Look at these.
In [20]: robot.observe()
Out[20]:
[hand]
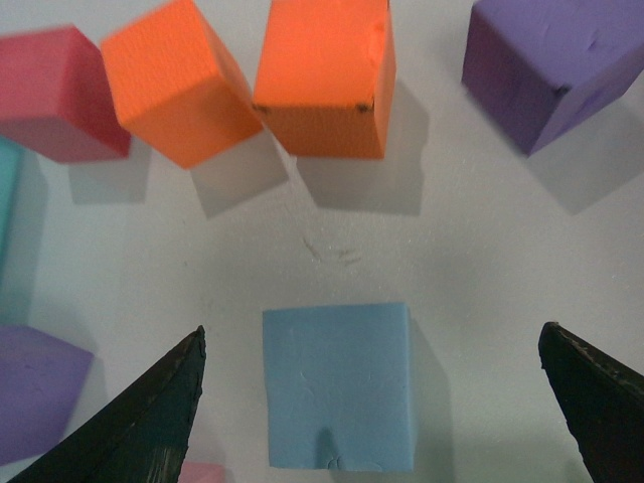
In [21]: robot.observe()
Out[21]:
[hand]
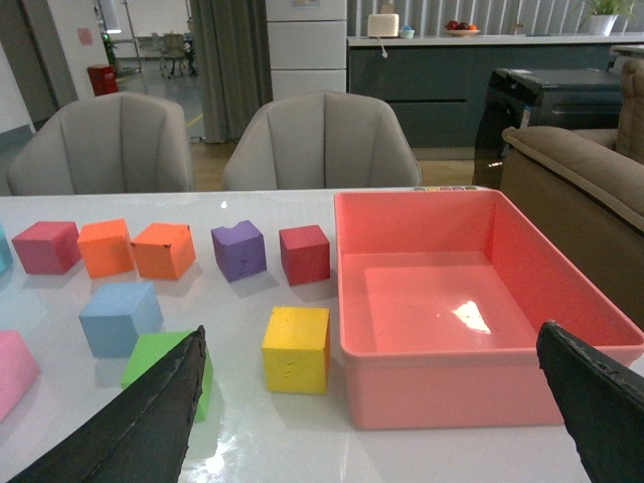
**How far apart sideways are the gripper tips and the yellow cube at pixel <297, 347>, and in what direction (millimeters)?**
In the left-right direction, the yellow cube at pixel <297, 347> is displaced from the claw by 33mm to the left.

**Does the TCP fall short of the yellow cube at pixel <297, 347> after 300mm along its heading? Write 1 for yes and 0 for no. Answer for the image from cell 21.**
0

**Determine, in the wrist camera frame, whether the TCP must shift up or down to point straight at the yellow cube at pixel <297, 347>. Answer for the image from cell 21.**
Aiming the end effector at the yellow cube at pixel <297, 347> requires, in the camera image, a move down.

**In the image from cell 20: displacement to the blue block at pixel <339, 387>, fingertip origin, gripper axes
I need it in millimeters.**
My fingers reach the blue block at pixel <339, 387> once I move 2mm to the left, 54mm down and 30mm forward.

